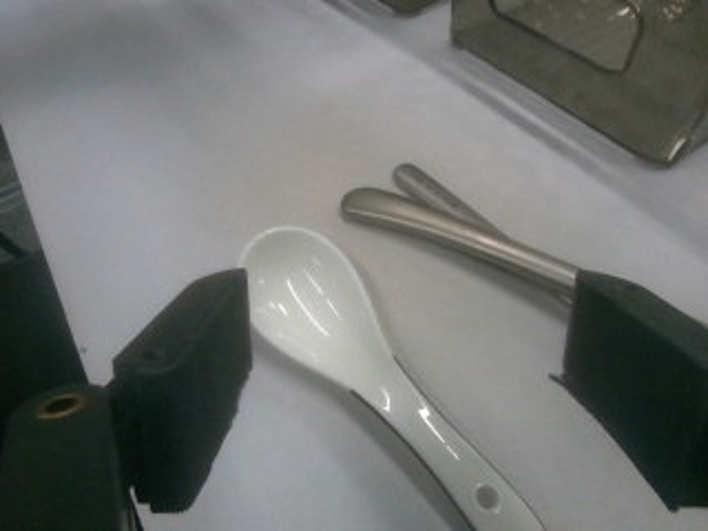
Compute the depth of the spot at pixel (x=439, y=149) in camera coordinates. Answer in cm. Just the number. 24
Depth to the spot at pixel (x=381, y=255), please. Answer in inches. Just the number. 8
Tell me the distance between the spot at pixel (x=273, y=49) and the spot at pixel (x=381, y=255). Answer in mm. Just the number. 177
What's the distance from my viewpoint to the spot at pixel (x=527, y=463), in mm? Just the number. 150
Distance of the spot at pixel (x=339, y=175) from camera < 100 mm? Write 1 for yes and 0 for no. 0
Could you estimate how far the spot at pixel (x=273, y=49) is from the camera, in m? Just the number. 0.30
